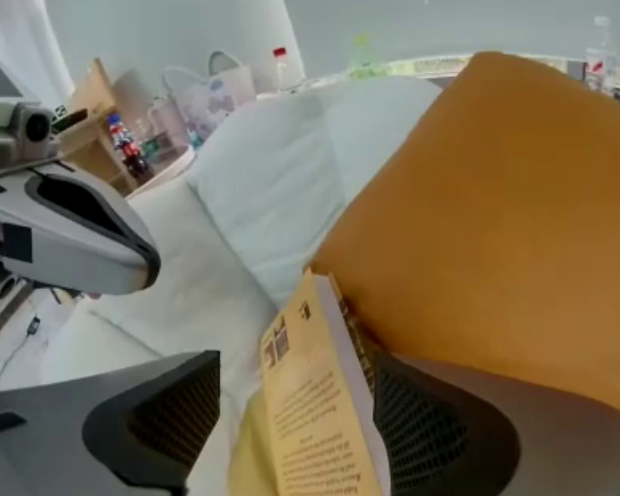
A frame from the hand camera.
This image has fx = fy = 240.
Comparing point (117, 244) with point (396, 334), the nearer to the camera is point (117, 244).
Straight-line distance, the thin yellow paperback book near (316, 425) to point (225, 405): 178 mm.
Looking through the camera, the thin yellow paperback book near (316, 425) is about 177 mm away.
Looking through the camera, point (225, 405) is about 289 mm away.
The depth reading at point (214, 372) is 84 mm.
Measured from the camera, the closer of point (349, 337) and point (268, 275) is point (349, 337).
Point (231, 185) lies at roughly 316 mm from the camera.
